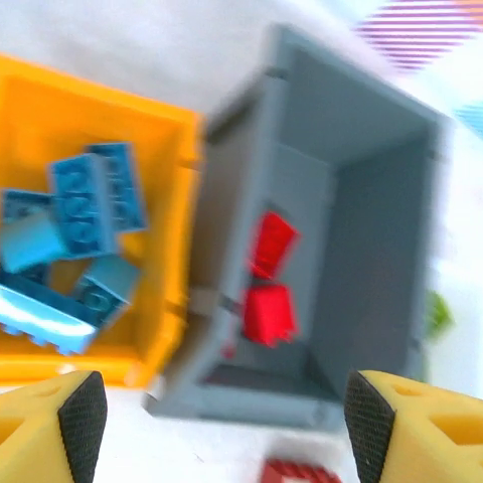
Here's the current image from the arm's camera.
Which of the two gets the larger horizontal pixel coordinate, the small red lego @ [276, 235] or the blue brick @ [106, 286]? the small red lego
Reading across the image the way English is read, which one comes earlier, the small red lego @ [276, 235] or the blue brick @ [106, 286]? the blue brick
